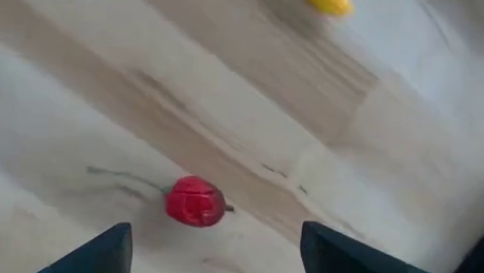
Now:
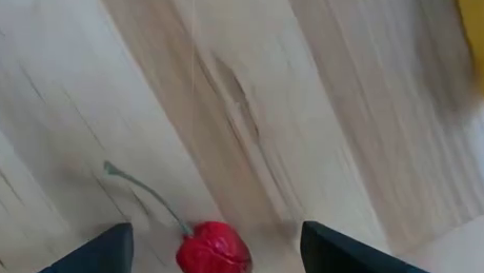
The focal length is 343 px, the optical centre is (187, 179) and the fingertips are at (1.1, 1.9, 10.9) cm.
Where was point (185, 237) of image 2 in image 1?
[166, 195]
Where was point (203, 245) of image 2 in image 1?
[178, 193]
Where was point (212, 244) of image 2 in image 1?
[184, 190]
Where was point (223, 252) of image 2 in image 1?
[194, 191]
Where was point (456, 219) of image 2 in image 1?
[355, 98]
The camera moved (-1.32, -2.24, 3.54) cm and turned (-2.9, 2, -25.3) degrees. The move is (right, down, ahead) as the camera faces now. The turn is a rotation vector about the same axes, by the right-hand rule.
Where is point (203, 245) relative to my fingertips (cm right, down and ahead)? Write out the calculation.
In image 1: (178, 193)
Lens distortion: small
Corrected for the turn = (178, 193) rotated by (2.9, -2, 25.3) degrees = (165, 168)
Disparity in y = 168 - 245 = -77 px
Pixels from centre = 168 - 179 = -11 px
Depth = (focal length * move down - pixels from centre * move ahead) / disparity = (343 * (-2.24) - (-11) * 3.54) / (-77) = (-768.32 - (-38.94)) / (-77) = -729.38 / (-77) = 9.5 cm
Right of the camera = (x - centre x) * depth / focal length = (203 - 187) * 9.5 / 343 = 0.4 cm
Down from the camera = (y - centre y) * depth / focal length = (245 - 179) * 9.5 / 343 = 1.8 cm
Offset = (right, down, depth) - fingertips = (0.4, 1.8, 9.5) - (1.1, 1.9, 10.9) = (-0.7, -0.1, -1.4) cm
Between the fingers? yes
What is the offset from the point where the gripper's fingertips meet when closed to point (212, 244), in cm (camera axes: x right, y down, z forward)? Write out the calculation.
In image 1: (184, 190)
Lens distortion: small
Corrected for the turn = (184, 190) rotated by (2.9, -2, 25.3) degrees = (172, 168)
Disparity in y = 168 - 244 = -76 px
Pixels from centre = 168 - 179 = -11 px
Depth = (focal length * move down - pixels from centre * move ahead) / disparity = (343 * (-2.24) - (-11) * 3.54) / (-76) = (-768.32 - (-38.94)) / (-76) = -729.38 / (-76) = 9.6 cm
Right of the camera = (x - centre x) * depth / focal length = (212 - 187) * 9.6 / 343 = 0.7 cm
Down from the camera = (y - centre y) * depth / focal length = (244 - 179) * 9.6 / 343 = 1.8 cm
Offset = (right, down, depth) - fingertips = (0.7, 1.8, 9.6) - (1.1, 1.9, 10.9) = (-0.4, -0.1, -1.3) cm
Between the fingers? yes
